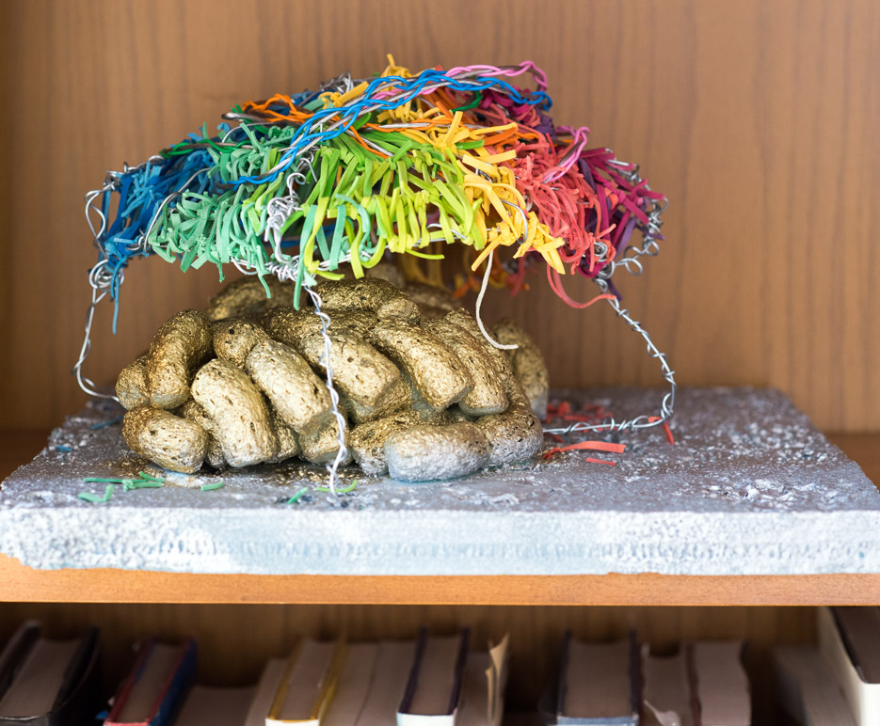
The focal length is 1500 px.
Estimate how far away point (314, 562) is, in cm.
57.3
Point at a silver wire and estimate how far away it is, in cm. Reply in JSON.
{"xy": [332, 392], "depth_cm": 59.2}
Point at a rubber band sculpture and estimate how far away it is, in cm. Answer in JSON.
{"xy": [390, 197], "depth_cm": 58.8}
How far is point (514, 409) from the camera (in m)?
0.641
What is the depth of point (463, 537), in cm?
57.0
